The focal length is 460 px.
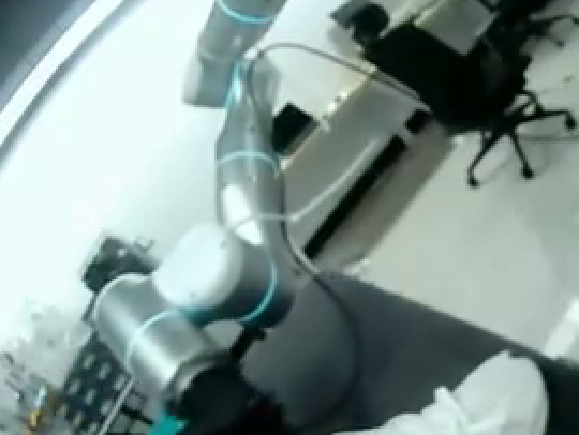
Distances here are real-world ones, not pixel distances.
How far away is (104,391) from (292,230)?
1.81 m

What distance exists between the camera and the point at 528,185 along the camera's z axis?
6.351ft

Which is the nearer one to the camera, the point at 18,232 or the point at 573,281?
the point at 573,281

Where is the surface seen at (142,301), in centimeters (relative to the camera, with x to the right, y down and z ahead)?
(-17.4, 8.9, 50.7)

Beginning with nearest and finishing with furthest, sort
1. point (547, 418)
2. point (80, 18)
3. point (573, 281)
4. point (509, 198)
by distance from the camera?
1. point (547, 418)
2. point (573, 281)
3. point (509, 198)
4. point (80, 18)

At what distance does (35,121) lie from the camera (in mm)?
2930

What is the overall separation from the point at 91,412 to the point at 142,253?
3.823ft

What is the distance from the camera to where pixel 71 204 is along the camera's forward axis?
3.01 m

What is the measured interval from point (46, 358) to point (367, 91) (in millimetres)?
3180

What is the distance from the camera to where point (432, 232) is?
93.23 inches

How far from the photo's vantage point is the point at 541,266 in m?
1.52

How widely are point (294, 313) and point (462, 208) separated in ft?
5.08

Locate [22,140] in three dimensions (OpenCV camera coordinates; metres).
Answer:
(-1.976, -0.673, 2.910)

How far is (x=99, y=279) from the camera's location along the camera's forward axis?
2.79 m

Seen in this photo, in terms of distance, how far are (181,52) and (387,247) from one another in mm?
2060

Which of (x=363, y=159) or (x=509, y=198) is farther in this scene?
(x=363, y=159)

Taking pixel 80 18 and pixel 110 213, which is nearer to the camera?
pixel 80 18

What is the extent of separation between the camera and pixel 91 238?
3.05 meters

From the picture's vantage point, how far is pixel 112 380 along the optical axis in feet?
9.16

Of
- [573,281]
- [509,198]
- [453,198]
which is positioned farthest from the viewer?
[453,198]

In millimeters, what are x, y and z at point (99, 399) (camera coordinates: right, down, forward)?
(-1371, 1157, 2777)

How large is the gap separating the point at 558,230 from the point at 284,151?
187.7 cm

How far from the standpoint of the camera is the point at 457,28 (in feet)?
11.36
